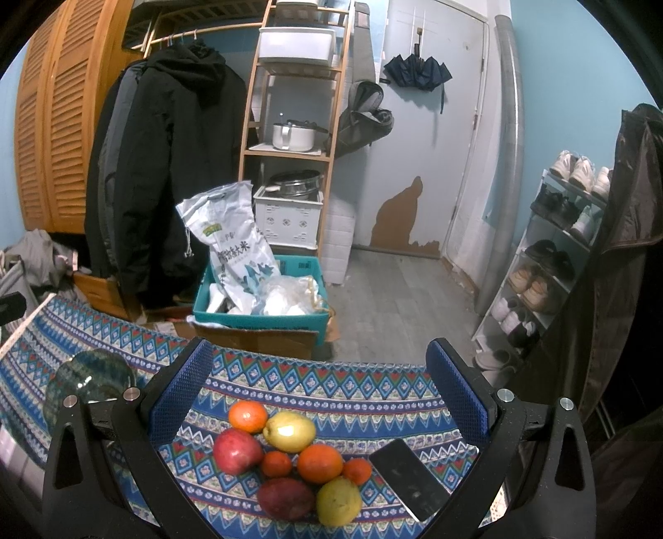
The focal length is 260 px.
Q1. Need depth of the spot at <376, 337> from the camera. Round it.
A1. 1.08m.

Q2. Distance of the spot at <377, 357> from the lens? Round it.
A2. 0.98m.

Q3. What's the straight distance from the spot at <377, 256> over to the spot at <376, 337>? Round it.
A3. 0.77m.

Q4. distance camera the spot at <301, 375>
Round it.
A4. 0.44m.

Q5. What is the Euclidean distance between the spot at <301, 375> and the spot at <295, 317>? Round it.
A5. 0.19m.

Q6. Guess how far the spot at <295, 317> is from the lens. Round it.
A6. 0.62m.

